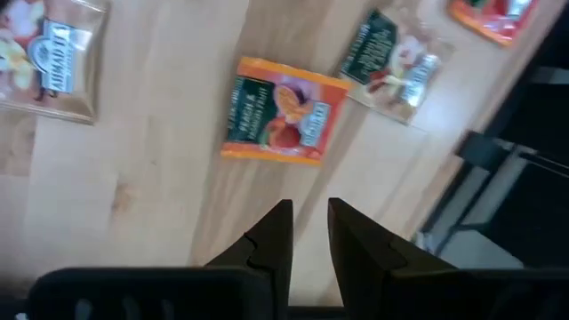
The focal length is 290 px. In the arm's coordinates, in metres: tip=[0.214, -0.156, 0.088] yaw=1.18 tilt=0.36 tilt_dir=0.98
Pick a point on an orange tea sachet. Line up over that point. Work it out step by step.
Orange tea sachet: at (282, 112)
Going straight down, the gripper lands at: (250, 136)
Gap right in the picture ~ 0.021 m
Gap up in the picture ~ 0.014 m
Picture right, in the arm's axes = (cos(yaw), sin(yaw)) = (cos(1.18), sin(1.18)) = (0.381, 0.925)
Picture up, in the arm's axes = (-sin(yaw), cos(yaw)) = (-0.925, 0.381)
Move = gap right * picture right + gap up * picture up = 0.021 * (0.381, 0.925) + 0.014 * (-0.925, 0.381) = (-0.005, 0.025) m
Target = tip + move = (0.214, -0.156) + (-0.005, 0.025) = (0.209, -0.131) m
Length of the move = sqrt((-0.005)**2 + 0.025**2) = 0.025 m
Lined up to begin with (within 0.02 m)? 0.025 >= 0.02, so no
